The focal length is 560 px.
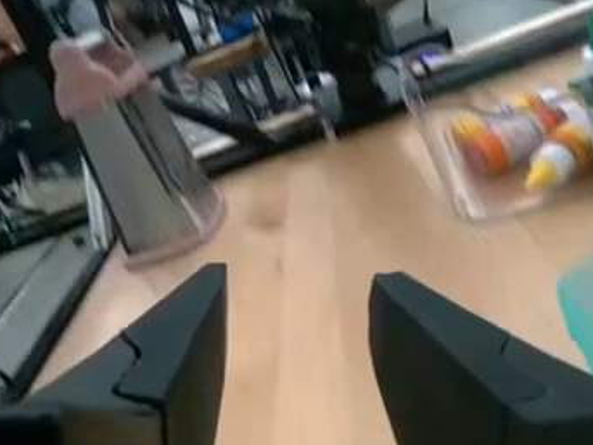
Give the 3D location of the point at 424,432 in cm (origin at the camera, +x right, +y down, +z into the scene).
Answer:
(1.8, 2.9, 8.2)

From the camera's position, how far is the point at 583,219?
41.0 centimetres

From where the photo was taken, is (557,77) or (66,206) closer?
(557,77)

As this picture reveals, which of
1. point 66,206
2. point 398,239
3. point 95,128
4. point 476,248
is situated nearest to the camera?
point 476,248

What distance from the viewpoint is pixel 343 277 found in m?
0.45

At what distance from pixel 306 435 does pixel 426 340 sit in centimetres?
27.2

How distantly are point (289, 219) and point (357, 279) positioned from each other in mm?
157

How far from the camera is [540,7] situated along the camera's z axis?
3.91 metres

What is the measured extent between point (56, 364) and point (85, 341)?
0.03 meters

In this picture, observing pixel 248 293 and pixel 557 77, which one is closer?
pixel 248 293

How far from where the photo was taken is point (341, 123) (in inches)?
28.43

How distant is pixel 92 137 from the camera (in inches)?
22.03

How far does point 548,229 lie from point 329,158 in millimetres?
317

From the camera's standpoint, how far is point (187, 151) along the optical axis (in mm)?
640

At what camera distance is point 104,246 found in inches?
27.50

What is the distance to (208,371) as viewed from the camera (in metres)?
0.08

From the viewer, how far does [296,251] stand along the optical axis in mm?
515

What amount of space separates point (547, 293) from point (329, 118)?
432mm

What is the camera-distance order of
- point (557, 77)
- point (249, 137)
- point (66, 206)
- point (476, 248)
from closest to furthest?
point (476, 248)
point (557, 77)
point (249, 137)
point (66, 206)

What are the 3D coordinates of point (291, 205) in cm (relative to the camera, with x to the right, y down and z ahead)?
(-0.7, -1.9, 61.0)

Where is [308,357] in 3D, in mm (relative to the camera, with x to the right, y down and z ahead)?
(7, 90, 385)

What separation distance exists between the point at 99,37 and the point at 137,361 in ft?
1.96
